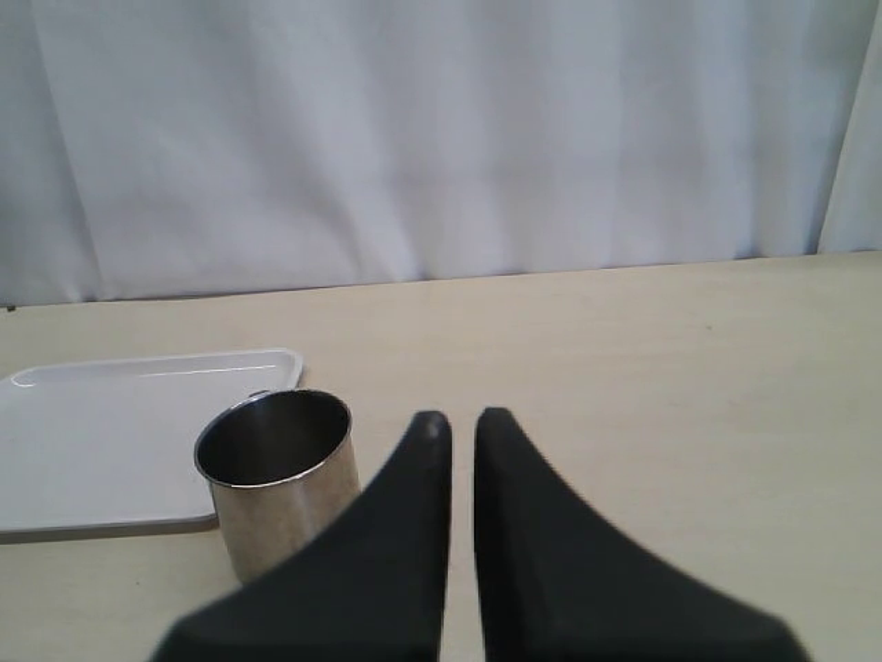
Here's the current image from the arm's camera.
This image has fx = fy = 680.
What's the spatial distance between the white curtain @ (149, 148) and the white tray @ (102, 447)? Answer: 12.2 inches.
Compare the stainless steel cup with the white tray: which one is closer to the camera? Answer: The stainless steel cup.
